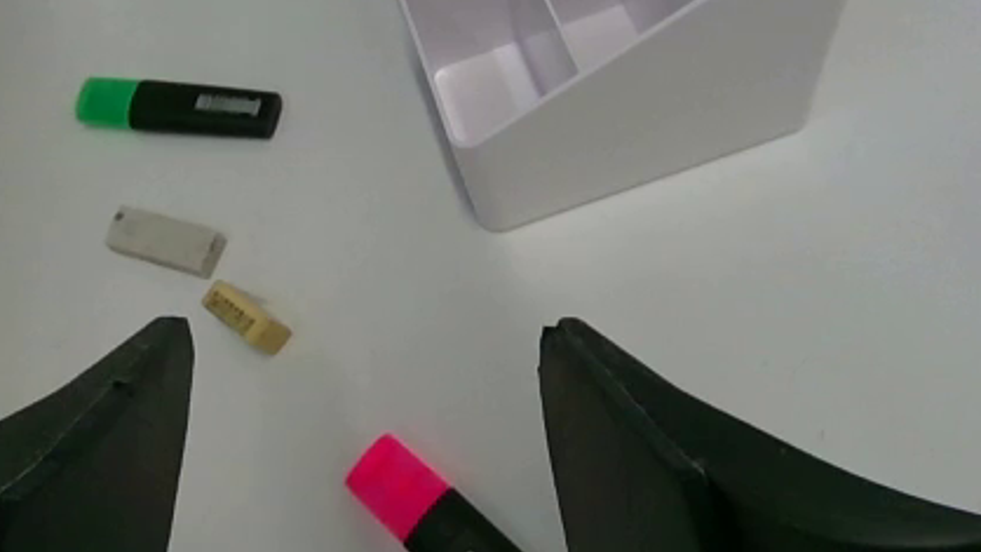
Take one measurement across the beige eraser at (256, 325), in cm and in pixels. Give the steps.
Actual size ~ 3.8 cm
Opposite edges: (211, 288), (282, 346)
Size in pixels = sqrt((282 - 211)**2 + (346 - 288)**2) = 92 px
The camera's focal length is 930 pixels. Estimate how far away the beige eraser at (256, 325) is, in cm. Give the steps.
Distance = focal length * actual size / size in pixels = 930 * 3.8 / 92 = 38.4 cm
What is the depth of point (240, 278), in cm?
40.6
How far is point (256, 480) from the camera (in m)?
0.361
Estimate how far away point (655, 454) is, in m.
0.091
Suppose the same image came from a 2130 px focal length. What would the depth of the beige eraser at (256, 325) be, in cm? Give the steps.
Distance = focal length * actual size / size in pixels = 2130 * 3.8 / 92 = 88.0 cm
